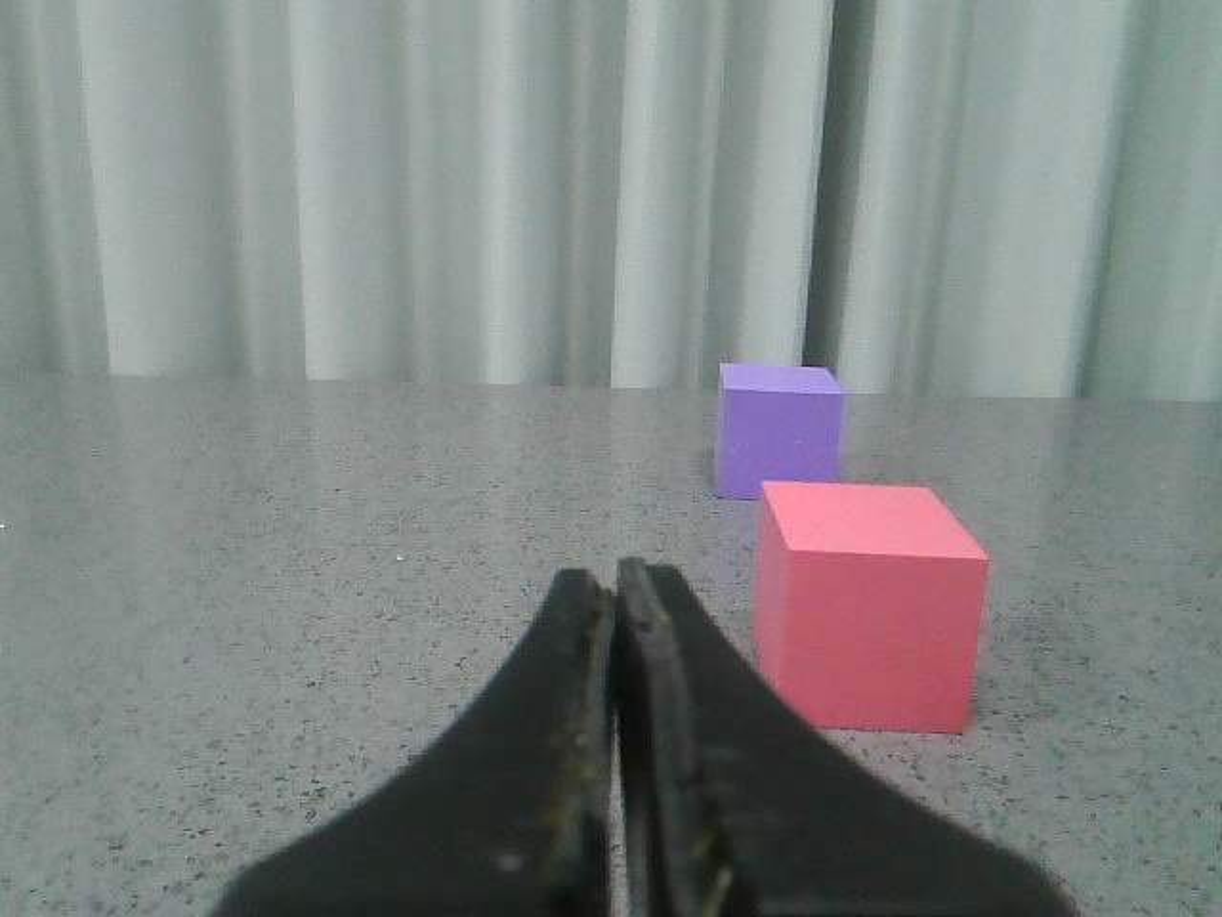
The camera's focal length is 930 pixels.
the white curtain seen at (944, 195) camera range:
71.9 centimetres
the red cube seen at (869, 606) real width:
7.3 centimetres
